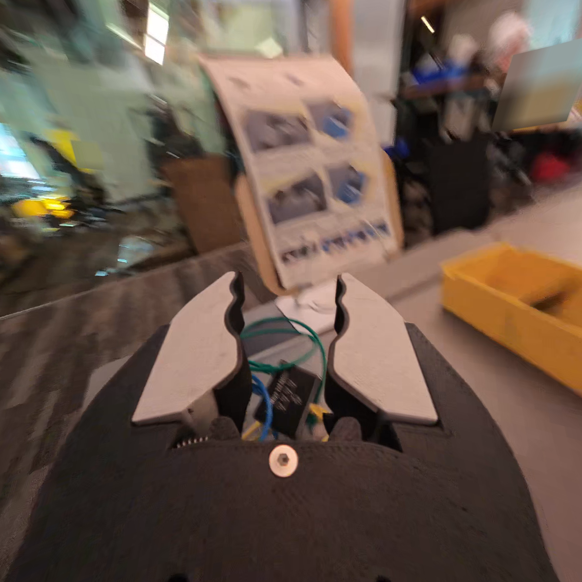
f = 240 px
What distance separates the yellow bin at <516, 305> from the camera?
roughly 41.9 centimetres

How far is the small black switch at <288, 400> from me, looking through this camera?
roughly 32.1 centimetres

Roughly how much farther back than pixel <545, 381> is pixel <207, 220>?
roughly 222.3 centimetres

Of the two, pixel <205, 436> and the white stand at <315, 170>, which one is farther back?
the white stand at <315, 170>

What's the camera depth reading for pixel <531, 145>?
roughly 326.4 centimetres

